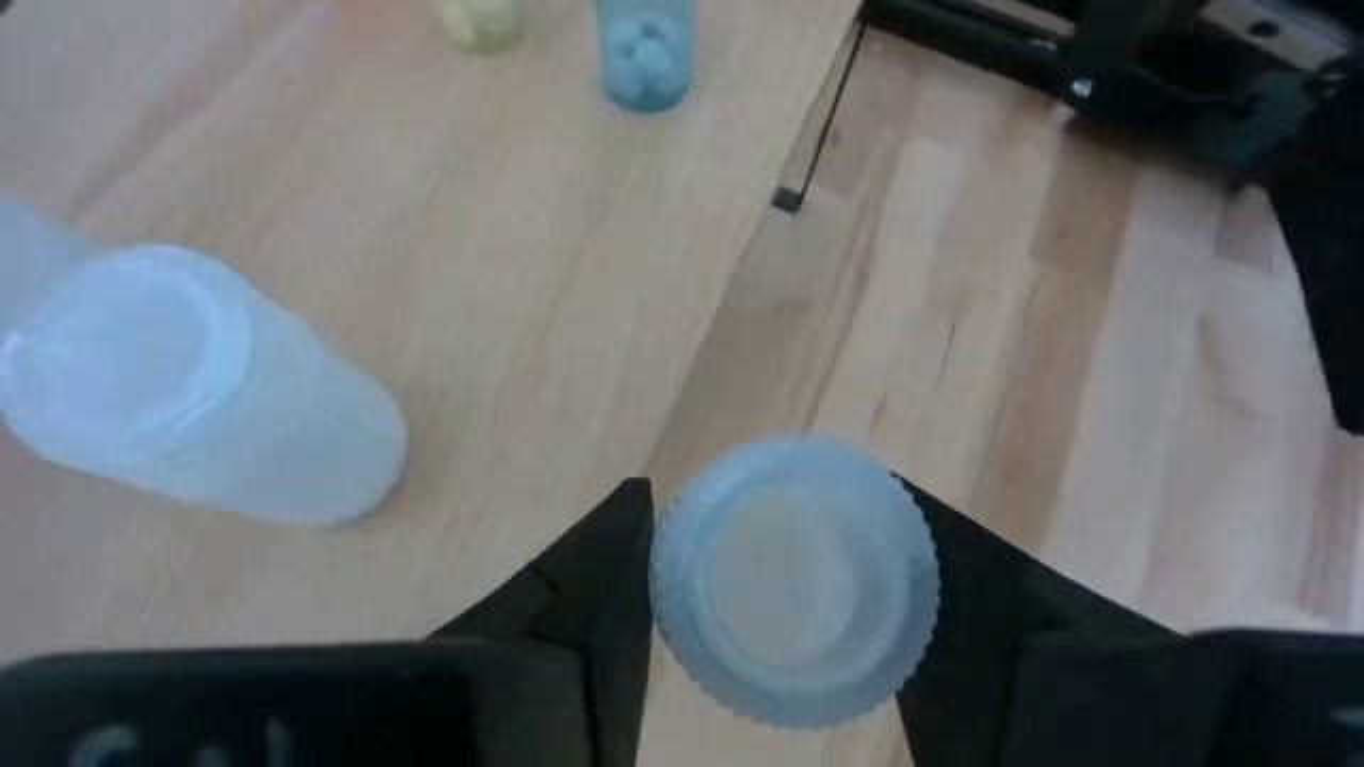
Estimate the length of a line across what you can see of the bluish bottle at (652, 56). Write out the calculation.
Physical size ≈ 2.2 cm
Edge pixels: (602, 56), (693, 56)
Size in pixels = 693 - 602 = 91 px
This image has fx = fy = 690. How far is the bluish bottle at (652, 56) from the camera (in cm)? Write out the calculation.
Depth = focal length · physical size / size in pixels = 690 · 2.2 / 91 = 16.7 cm
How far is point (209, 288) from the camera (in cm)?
9.4
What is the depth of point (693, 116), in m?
0.17
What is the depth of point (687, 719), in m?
0.27
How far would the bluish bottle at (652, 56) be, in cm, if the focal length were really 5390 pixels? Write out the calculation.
Depth = focal length · physical size / size in pixels = 5390 · 2.2 / 91 = 130.3 cm
